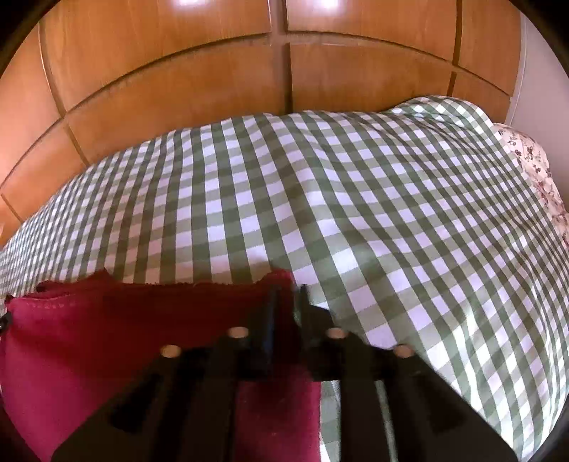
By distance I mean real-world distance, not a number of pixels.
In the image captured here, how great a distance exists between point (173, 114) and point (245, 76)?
134mm

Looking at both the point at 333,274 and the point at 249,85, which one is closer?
the point at 333,274

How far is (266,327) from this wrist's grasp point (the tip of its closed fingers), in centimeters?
5.1

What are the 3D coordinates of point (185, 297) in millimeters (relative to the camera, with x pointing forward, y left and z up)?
(123, 62, -37)

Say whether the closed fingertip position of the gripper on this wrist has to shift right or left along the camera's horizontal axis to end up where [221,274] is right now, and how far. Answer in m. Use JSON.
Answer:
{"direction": "left", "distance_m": 0.048}

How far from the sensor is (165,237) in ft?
0.58

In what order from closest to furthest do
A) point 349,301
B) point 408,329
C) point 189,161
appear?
point 408,329
point 349,301
point 189,161

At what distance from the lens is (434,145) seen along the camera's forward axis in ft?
0.80

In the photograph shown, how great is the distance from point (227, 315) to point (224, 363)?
0.200ft

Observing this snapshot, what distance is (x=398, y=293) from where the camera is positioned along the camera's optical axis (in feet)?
0.41

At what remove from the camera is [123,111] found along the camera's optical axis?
0.24 metres

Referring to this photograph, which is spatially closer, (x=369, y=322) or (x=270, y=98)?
(x=369, y=322)

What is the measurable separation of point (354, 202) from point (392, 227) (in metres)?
0.04

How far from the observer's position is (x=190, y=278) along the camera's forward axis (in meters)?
0.16

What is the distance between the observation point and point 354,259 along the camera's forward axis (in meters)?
0.14

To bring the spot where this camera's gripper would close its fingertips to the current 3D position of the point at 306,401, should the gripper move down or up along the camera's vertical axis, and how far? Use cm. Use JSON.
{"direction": "down", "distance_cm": 4.5}

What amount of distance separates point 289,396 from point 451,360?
101mm

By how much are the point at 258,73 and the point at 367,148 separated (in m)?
0.21

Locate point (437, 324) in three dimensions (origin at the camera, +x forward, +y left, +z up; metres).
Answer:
(0.108, -0.098, -0.055)

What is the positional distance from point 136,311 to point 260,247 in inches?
4.11

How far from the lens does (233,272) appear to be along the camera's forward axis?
0.16 m

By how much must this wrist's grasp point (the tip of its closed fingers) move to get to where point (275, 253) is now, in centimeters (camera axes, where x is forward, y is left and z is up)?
(3.3, 0.9, 2.6)

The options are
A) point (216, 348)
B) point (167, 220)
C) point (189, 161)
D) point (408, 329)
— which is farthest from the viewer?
point (189, 161)

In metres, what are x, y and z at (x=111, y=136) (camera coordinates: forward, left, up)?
(0.268, 0.314, 0.186)

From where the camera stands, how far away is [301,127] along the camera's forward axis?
242mm

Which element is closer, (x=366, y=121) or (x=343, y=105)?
(x=366, y=121)

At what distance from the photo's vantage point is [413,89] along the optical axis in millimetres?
320
